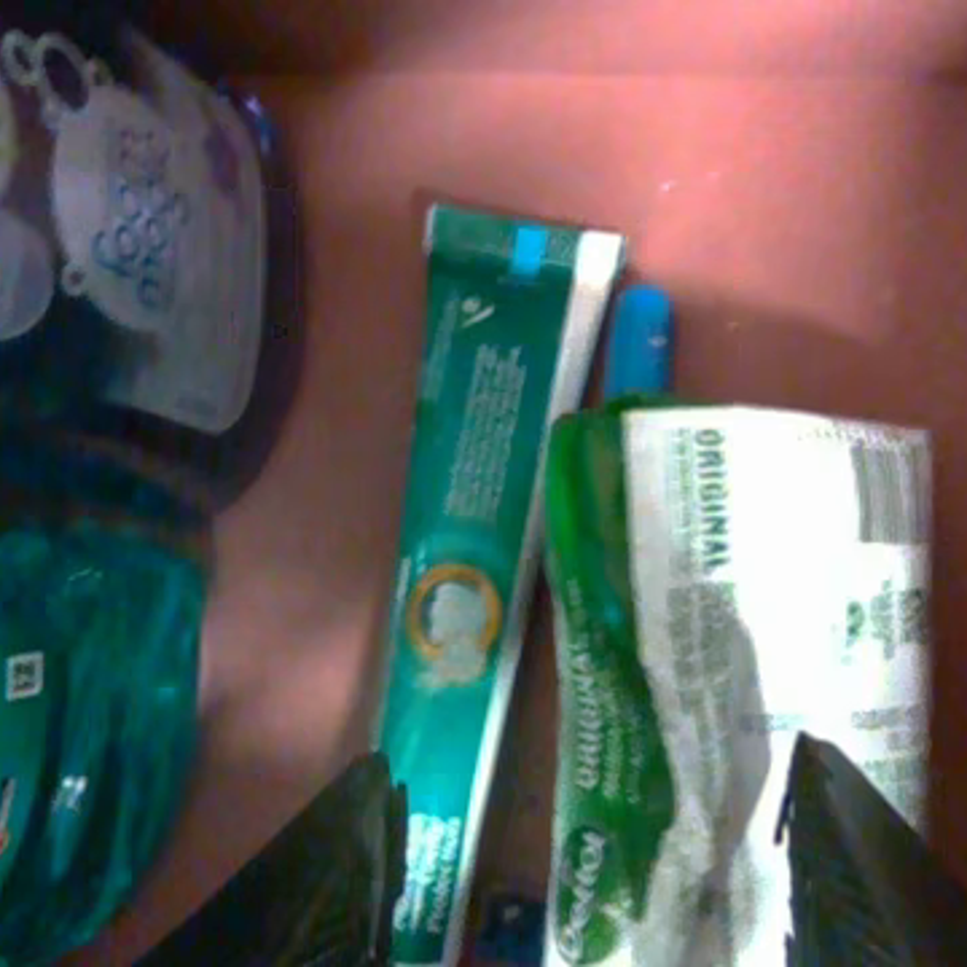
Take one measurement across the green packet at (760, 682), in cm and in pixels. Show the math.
Physical size ≈ 4.9 cm
Endpoints: (562, 682), (928, 682)
Size in pixels = 928 − 562 = 366 px
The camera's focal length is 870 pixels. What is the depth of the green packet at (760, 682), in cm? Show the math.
Depth = focal length × physical size / size in pixels = 870 × 4.9 / 366 = 11.6 cm
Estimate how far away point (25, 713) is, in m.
0.127
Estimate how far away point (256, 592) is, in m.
0.168
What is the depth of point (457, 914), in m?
0.138
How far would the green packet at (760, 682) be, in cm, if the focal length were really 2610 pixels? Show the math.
Depth = focal length × physical size / size in pixels = 2610 × 4.9 / 366 = 34.9 cm
